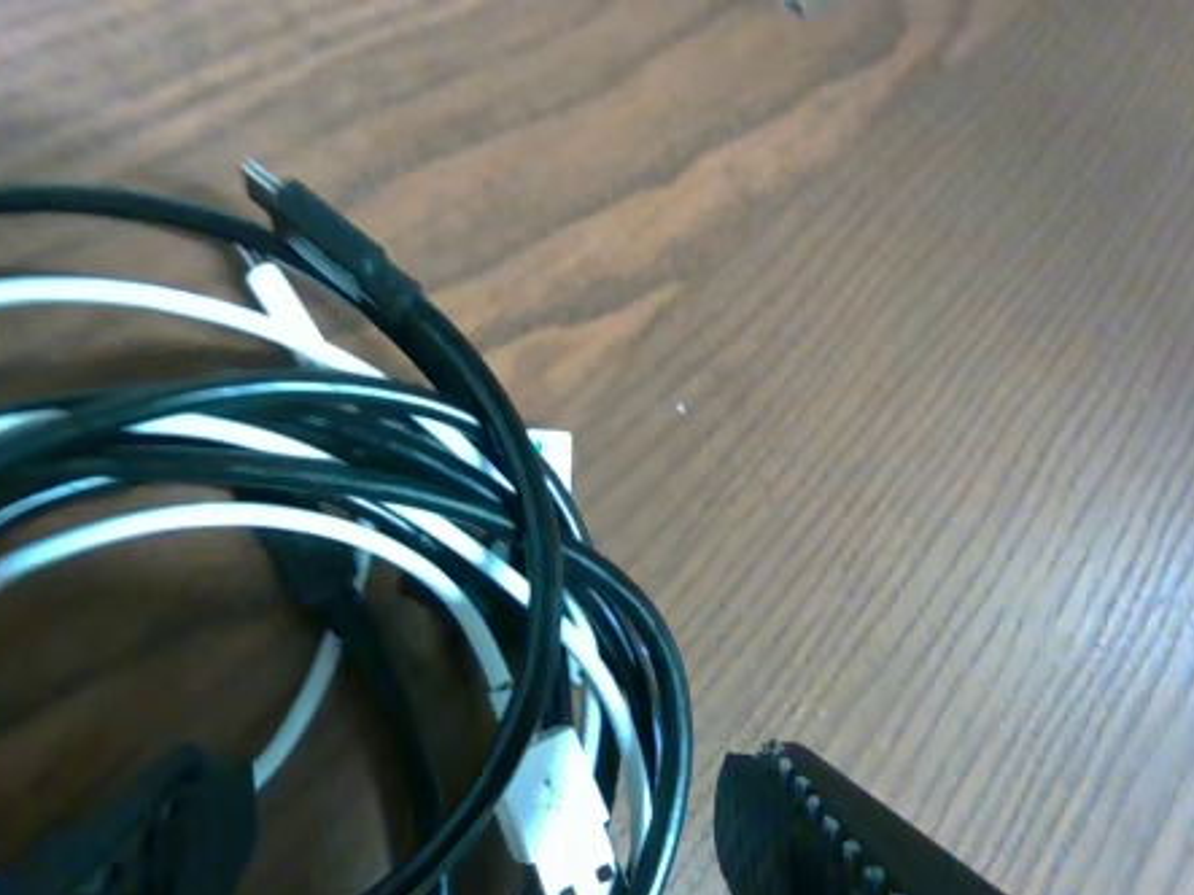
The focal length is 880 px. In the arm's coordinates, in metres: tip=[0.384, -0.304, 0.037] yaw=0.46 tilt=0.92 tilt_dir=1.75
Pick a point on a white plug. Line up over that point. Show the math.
White plug: pixel (561, 837)
Going straight down, the gripper lands at: (388, 815)
Gap right in the picture ≈ 0.016 m
Gap up in the picture ≈ -0.004 m
Picture right, in the arm's axes = (cos(yaw), sin(yaw)) = (cos(0.46), sin(0.46)) = (0.896, 0.444)
Picture up, in the arm's axes = (-sin(yaw), cos(yaw)) = (-0.444, 0.896)
Move = gap right · picture right + gap up · picture up = 0.016 · (0.896, 0.444) + (-0.004) · (-0.444, 0.896) = (0.016, 0.004) m
Goal = tip + move = (0.384, -0.304) + (0.016, 0.004) = (0.400, -0.300) m
Distance to move = √(0.016² + 0.004²) = 0.016 m
Lined up to begin with (within 0.02 m)? 0.016 < 0.02, so yes
